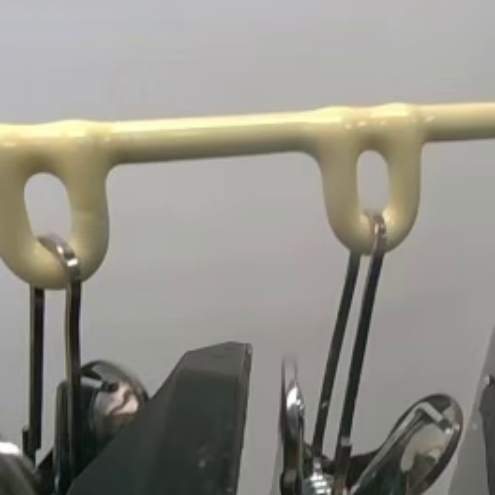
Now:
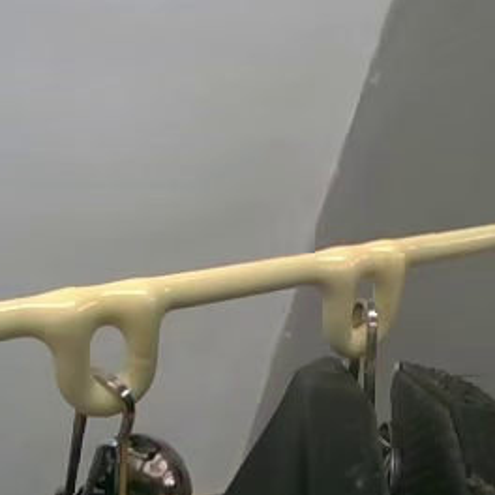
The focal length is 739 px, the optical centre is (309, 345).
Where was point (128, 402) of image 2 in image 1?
moved
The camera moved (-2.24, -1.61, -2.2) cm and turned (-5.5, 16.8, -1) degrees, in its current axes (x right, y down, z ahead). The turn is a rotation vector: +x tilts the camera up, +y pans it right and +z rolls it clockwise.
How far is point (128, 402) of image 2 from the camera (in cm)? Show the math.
Match in image 1: it moved, so can't triangulate
Depth by eye: about 10.0 cm
